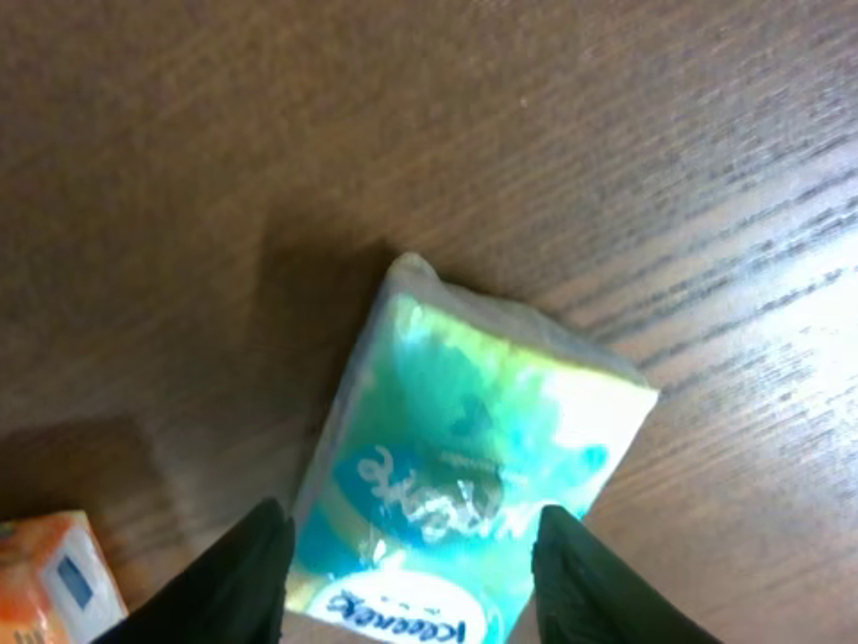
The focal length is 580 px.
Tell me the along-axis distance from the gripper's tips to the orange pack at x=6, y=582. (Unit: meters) 0.012
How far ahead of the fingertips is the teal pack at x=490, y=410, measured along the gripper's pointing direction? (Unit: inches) 0.4
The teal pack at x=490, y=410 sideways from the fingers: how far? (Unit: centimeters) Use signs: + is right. 1.4
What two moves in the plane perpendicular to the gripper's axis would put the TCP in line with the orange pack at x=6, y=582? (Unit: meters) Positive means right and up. [-0.081, -0.026]
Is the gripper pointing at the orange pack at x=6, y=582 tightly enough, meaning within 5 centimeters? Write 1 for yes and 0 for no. 0
